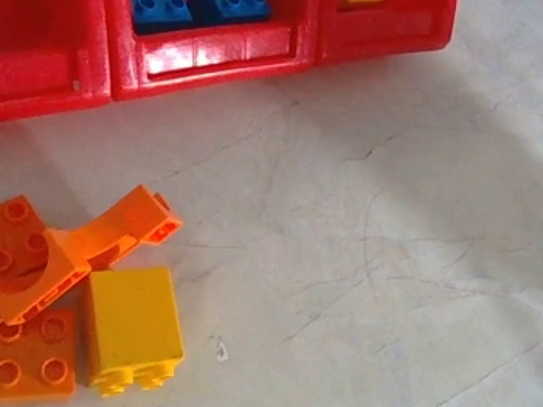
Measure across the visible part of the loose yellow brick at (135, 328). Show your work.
Actual size ≈ 3.7 cm
Edge pixels: (83, 337), (179, 321)
Apparent size = sqrt((179 - 83)^2 + (337 - 321)^2) = 97 px
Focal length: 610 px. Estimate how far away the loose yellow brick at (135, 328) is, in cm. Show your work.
Depth = focal length * actual size / apparent size = 610 * 3.7 / 97 = 23.3 cm
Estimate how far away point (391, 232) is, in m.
0.351
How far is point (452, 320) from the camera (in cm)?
33.9
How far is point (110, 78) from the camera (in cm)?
27.6
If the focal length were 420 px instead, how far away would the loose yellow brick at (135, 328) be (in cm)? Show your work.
Depth = focal length * actual size / apparent size = 420 * 3.7 / 97 = 16.0 cm
